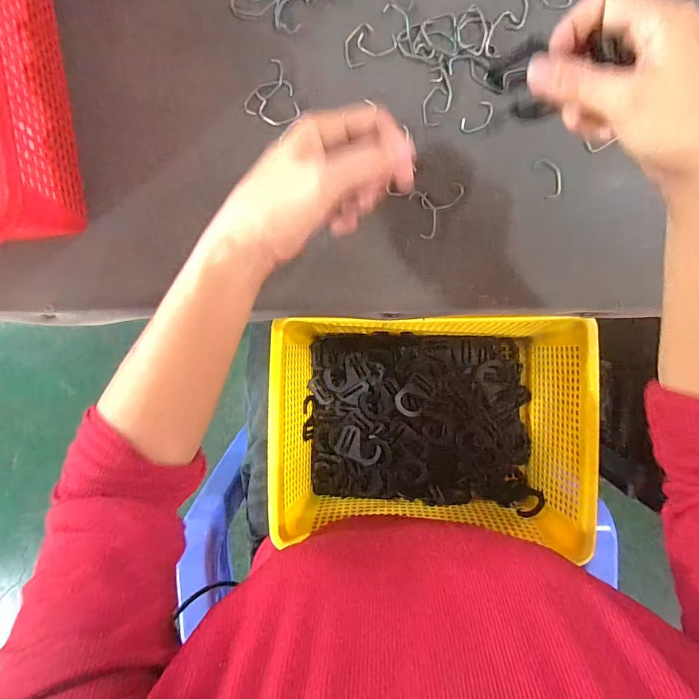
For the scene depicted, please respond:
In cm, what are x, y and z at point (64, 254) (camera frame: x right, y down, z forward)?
(-24.1, -8.0, 35.3)

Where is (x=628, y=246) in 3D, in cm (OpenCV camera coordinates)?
(23.1, -8.5, 34.6)

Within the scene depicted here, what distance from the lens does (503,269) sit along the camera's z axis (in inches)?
14.05

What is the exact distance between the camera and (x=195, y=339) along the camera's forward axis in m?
0.252

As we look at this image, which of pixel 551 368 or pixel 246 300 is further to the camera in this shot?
pixel 551 368

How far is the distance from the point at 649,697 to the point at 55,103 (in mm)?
499

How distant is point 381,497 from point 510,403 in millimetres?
181

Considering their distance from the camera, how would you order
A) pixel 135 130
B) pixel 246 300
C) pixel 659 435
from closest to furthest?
pixel 246 300 → pixel 659 435 → pixel 135 130

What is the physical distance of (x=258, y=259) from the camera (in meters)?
0.245

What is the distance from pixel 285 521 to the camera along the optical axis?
418 millimetres

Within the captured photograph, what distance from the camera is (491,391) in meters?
0.475

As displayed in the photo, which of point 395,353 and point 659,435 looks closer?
point 659,435

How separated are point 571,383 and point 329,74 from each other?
1.177ft

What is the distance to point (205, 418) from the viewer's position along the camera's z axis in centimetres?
30.2

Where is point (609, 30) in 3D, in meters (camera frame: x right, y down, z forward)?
(0.138, -0.169, 0.222)

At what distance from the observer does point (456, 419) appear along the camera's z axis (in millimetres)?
471

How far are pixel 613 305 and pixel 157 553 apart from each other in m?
0.401

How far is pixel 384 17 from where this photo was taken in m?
0.342

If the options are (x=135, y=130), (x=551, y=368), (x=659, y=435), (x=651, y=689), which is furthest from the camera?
(x=551, y=368)

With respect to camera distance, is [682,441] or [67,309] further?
[67,309]

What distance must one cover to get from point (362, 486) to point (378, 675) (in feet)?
0.969

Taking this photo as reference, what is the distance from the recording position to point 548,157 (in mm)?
345
